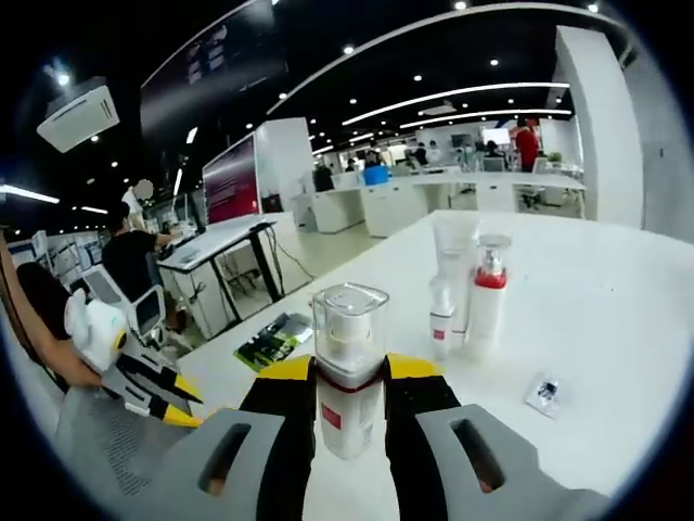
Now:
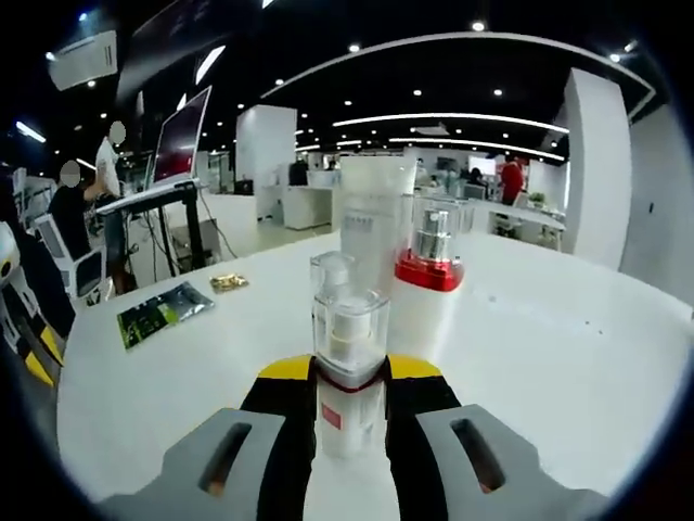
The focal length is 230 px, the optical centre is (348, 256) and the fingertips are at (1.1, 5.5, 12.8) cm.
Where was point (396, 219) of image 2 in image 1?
[472, 251]
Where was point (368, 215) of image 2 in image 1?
[456, 252]
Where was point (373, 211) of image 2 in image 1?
[459, 249]
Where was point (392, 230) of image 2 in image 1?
[470, 257]
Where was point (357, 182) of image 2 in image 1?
[446, 234]
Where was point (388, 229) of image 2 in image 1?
[468, 257]
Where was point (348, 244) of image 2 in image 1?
[445, 269]
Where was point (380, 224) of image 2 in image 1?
[463, 256]
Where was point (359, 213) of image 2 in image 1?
[450, 251]
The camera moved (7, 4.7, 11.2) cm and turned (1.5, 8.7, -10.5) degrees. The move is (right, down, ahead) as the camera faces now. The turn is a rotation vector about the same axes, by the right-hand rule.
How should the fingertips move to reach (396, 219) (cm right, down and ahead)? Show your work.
Same point in image 1: (472, 251)
Lens distortion: too large to triangulate
Depth ≈ 13.4 cm
Right of the camera = (x − centre x) × depth / focal length = (396 − 348) × 13.4 / 230 = 2.8 cm
Down from the camera = (y − centre y) × depth / focal length = (219 − 256) × 13.4 / 230 = -2.2 cm
Offset = (right, down, depth) − fingertips = (2.8, -2.2, 13.4) − (1.1, 5.5, 12.8) = (1.7, -7.7, 0.6) cm
Between the fingers? no
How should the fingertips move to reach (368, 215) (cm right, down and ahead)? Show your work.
Same point in image 1: (456, 252)
Lens distortion: small
With the camera's turn undone = (456, 252) rotated by (-1.5, -8.7, 10.5) degrees = (415, 274)
Shift in y = 274 − 215 = 59 px
Pixels from centre = 274 − 256 = 18 px
Depth = (focal length × move down − pixels from centre × move ahead) / shift = (230 × 4.7 − 18 × 11.2) / 59 = (1081 − 201.6) / 59 = 879.4 / 59 = 14.9 cm
Right of the camera = (x − centre x) × depth / focal length = (368 − 348) × 14.9 / 230 = 1.3 cm
Down from the camera = (y − centre y) × depth / focal length = (215 − 256) × 14.9 / 230 = -2.7 cm
Offset = (right, down, depth) − fingertips = (1.3, -2.7, 14.9) − (1.1, 5.5, 12.8) = (0.2, -8.2, 2.1) cm
Between the fingers? no
